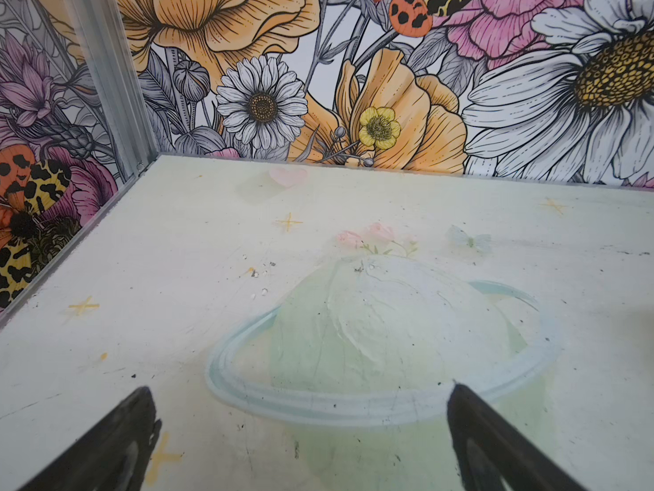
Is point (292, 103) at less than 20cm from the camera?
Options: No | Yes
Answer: No
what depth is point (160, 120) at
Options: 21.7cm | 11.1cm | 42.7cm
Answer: 42.7cm
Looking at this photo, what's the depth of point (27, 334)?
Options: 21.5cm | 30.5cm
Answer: 21.5cm
